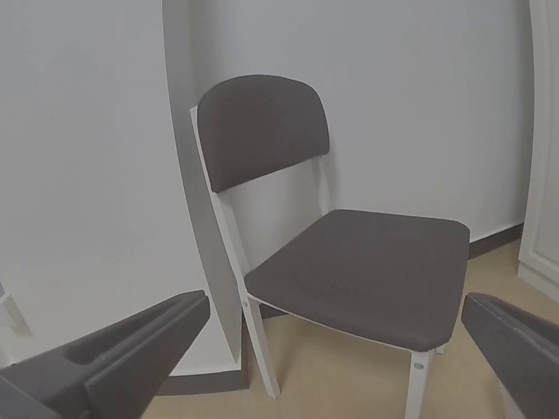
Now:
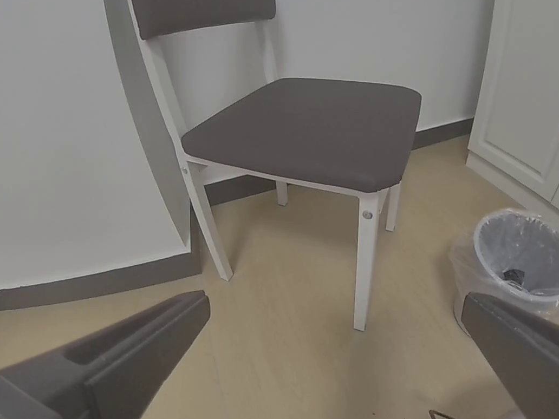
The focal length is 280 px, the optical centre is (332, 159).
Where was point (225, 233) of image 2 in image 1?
[274, 352]
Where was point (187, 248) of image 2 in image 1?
[237, 365]
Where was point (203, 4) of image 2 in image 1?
[266, 155]
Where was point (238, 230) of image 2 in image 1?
[287, 348]
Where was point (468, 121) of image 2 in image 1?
[516, 229]
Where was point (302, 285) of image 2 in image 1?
[349, 408]
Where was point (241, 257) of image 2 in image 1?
[289, 376]
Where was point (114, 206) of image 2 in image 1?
hidden
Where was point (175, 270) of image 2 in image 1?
[224, 384]
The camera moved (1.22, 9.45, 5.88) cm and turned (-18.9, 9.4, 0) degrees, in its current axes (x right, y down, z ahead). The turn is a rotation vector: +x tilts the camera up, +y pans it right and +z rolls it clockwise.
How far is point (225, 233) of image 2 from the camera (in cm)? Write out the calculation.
In image 1: (274, 352)
Lens distortion: too large to triangulate
Estimated depth ≈ 83.3 cm
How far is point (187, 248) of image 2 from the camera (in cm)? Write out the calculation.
In image 1: (237, 365)
Lens distortion: too large to triangulate
Estimated depth ≈ 65.1 cm
